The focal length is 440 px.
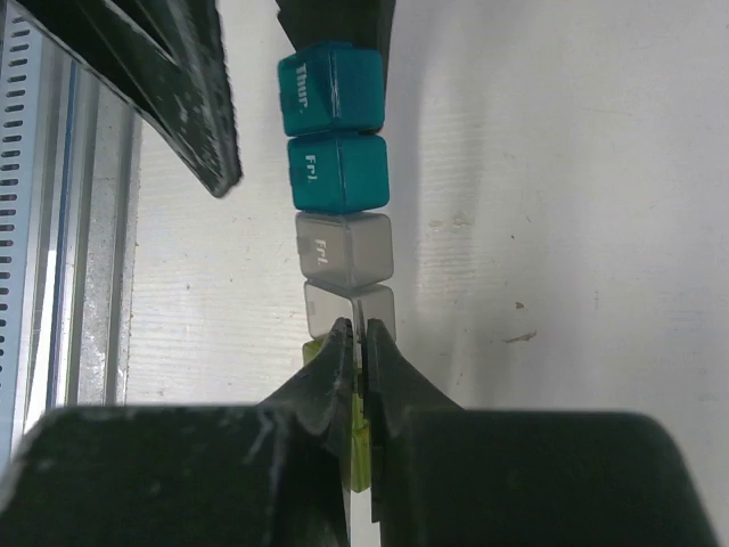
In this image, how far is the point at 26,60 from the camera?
317 millimetres

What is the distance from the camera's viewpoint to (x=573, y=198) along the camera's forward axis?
22.3 centimetres

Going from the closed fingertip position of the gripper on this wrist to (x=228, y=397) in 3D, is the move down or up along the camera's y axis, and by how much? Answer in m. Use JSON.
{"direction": "down", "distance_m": 0.052}

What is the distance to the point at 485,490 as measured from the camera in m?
0.03

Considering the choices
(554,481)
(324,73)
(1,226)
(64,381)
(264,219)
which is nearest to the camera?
(554,481)

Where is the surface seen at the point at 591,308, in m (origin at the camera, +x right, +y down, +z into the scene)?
(0.111, 0.016, 0.217)

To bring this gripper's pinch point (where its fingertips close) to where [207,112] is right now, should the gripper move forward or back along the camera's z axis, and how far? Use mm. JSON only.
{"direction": "back", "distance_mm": 32}

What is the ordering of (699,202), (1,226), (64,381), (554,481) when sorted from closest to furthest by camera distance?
(554,481) → (699,202) → (64,381) → (1,226)

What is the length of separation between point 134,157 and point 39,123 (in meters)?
0.09

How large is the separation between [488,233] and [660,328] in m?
0.09

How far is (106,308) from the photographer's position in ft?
0.93

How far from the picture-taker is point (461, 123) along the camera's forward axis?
0.24 metres

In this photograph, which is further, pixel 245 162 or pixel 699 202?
pixel 245 162

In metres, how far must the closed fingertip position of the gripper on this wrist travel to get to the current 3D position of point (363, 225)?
0.04

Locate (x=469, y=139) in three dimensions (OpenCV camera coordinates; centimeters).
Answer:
(5.6, -7.3, 23.7)

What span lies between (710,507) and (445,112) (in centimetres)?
22.8

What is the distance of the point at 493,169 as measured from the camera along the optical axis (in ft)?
0.77

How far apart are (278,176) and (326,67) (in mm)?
118

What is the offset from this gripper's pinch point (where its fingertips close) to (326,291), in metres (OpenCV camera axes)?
(-0.013, -0.012, 0.012)

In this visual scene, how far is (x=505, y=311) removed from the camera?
0.23m

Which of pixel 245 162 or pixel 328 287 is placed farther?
pixel 245 162

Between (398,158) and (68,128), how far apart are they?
0.761 feet

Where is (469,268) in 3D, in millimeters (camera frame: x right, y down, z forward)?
(54, -4, 232)

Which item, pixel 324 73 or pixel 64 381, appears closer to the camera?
pixel 324 73

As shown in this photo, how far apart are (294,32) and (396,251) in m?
0.12

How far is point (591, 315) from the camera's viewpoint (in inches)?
8.54

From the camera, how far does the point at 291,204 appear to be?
0.844 feet
